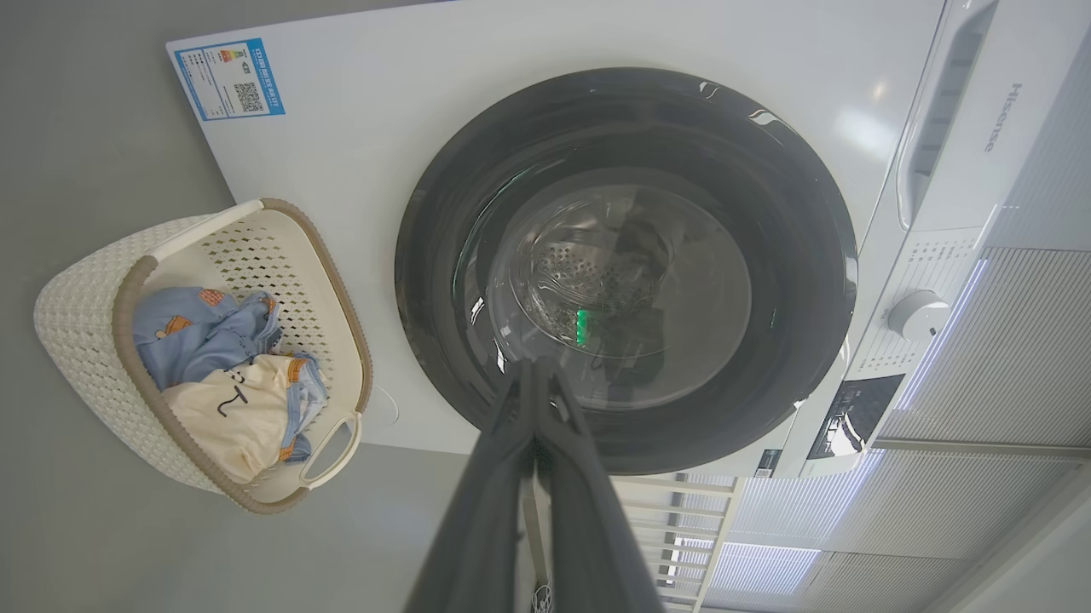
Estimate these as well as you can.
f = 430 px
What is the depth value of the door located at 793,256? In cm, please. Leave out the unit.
39.0
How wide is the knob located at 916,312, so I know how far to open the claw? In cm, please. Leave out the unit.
5.1
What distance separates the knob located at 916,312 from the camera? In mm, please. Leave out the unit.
416
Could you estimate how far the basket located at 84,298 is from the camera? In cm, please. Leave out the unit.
28.8
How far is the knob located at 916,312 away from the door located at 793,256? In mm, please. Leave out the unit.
156
